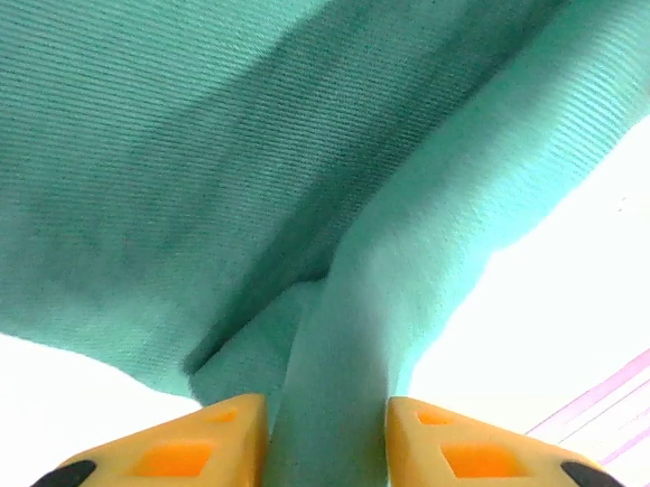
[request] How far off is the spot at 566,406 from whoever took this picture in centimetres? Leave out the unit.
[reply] 24.1
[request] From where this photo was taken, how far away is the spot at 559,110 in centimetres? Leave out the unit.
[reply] 11.2
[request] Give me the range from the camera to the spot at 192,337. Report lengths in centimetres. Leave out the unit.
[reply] 13.2
